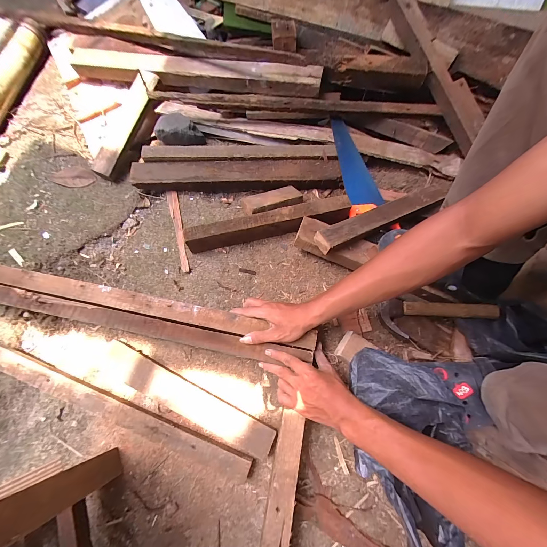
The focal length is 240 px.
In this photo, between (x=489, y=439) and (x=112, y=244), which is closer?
(x=489, y=439)

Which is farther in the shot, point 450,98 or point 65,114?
point 65,114

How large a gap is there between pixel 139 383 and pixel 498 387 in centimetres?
54.7

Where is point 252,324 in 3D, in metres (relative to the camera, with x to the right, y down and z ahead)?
(-0.040, 0.095, 0.453)

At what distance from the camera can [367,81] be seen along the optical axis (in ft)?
2.15

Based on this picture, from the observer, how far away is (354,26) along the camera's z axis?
700 millimetres

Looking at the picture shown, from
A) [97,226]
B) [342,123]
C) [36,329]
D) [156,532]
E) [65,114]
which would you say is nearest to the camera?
[156,532]

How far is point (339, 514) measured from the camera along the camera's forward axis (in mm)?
400

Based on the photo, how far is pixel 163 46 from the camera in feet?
2.26

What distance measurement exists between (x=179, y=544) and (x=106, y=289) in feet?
1.46

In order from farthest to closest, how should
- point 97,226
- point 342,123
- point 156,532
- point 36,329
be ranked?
1. point 342,123
2. point 97,226
3. point 36,329
4. point 156,532

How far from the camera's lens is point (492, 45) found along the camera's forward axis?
0.67 metres

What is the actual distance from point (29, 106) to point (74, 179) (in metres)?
0.35

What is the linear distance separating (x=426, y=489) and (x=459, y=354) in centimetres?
31.7

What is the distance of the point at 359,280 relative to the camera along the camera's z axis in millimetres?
378

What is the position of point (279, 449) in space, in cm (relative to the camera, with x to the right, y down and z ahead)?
(1.0, 27.7, 38.3)

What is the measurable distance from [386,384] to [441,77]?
0.78 meters

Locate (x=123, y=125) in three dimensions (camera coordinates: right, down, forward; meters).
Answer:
(-0.425, -0.418, 0.686)

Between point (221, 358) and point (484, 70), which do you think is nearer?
point (221, 358)

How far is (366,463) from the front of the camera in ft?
1.18

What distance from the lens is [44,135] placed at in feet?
2.36

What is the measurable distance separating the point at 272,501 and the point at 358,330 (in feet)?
1.06

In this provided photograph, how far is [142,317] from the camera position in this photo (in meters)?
0.46
